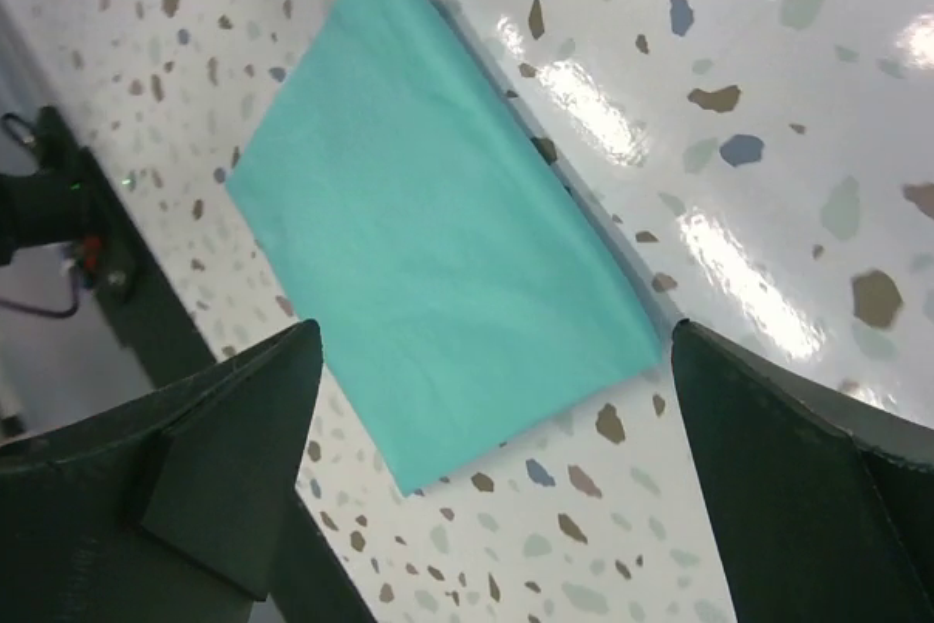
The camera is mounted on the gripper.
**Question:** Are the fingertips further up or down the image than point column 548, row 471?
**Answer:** Up.

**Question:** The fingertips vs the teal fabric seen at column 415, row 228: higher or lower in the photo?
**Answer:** Lower.

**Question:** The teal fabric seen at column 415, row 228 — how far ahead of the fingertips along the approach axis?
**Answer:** 5.6 inches.

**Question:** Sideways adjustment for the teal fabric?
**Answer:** Left by 1.8 inches.

